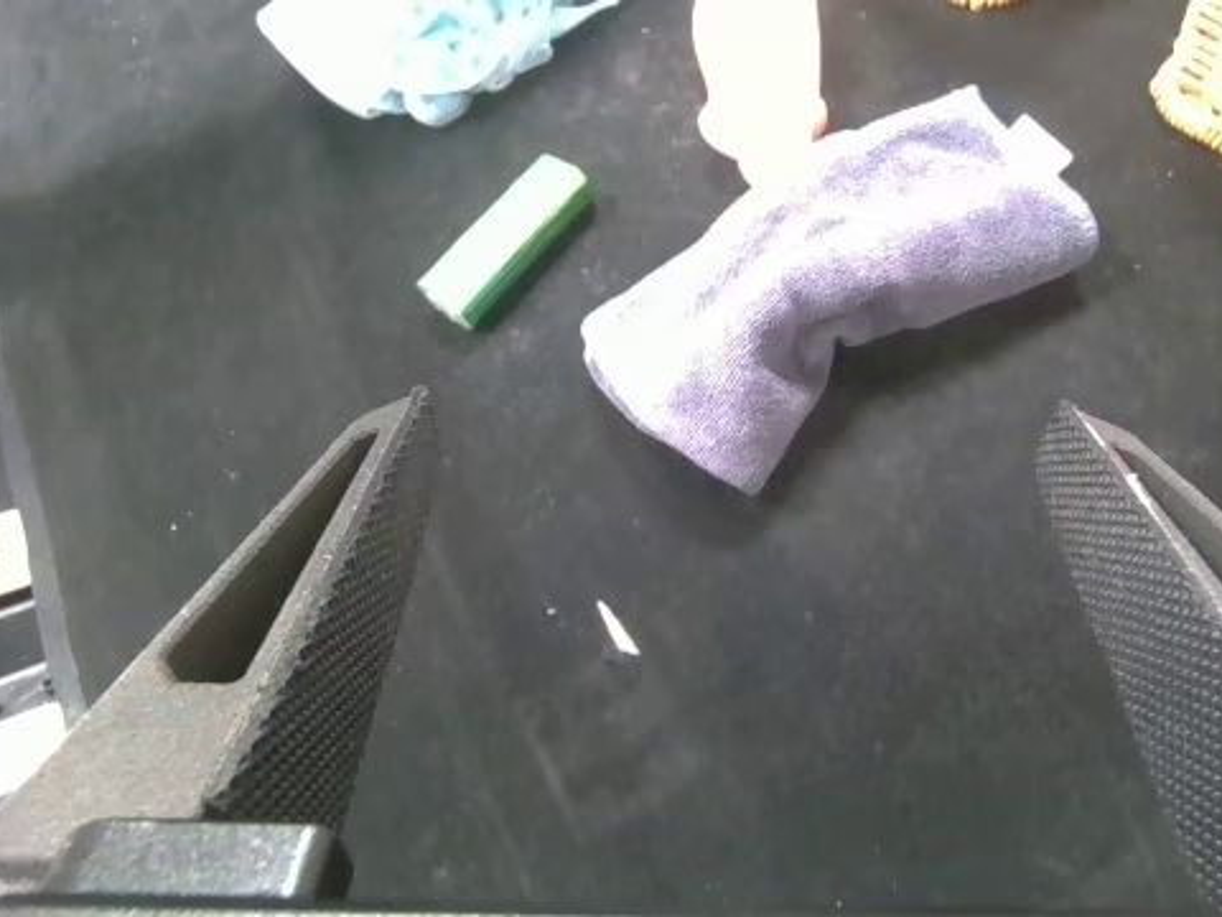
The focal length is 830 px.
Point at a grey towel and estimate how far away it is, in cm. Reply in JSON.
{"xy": [922, 225], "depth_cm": 26.6}
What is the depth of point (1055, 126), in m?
0.319
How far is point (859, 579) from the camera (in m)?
0.263
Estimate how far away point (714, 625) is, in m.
0.269
